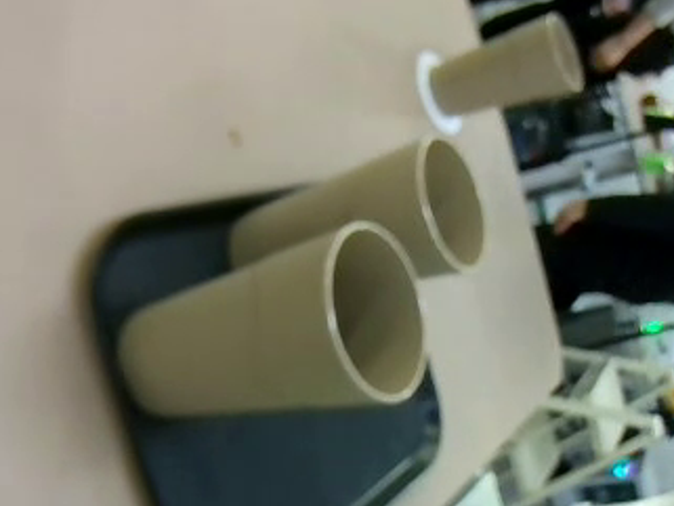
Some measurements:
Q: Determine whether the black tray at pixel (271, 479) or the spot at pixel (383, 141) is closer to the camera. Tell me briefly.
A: Going with the black tray at pixel (271, 479).
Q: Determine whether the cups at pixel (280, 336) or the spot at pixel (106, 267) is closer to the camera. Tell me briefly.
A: Going with the cups at pixel (280, 336).
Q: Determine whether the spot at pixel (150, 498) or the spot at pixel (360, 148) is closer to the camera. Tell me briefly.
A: Going with the spot at pixel (150, 498).
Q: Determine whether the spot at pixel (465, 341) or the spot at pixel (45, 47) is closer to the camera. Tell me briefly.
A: Going with the spot at pixel (45, 47).
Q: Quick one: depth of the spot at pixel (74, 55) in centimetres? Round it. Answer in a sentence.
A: Its depth is about 45 centimetres.
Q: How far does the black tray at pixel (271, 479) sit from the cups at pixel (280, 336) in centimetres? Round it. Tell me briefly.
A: About 20 centimetres apart.
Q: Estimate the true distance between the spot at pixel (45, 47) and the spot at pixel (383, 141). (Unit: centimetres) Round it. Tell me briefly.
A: Looks like 38 centimetres.
